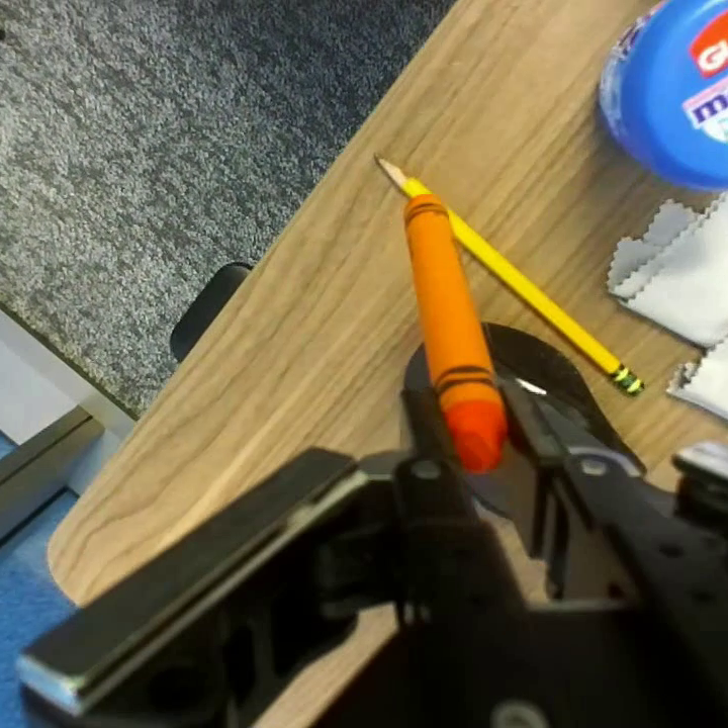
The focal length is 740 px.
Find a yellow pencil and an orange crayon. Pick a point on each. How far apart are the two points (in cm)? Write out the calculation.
Yellow pencil: pixel (493, 261), depth ≈ 31.0 cm
Orange crayon: pixel (458, 357), depth ≈ 17.0 cm
Offset in the image plane ≈ 5.6 cm
Depth offset = 31.0 - 17.0 = 14.0 cm
Total distance = sqrt(offset in the image plane^2 + depth offset^2) = sqrt(5.6^2 + 14.0^2) = 15.1 cm
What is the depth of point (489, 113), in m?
0.300
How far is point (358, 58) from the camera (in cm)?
102.4
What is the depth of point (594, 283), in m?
0.312
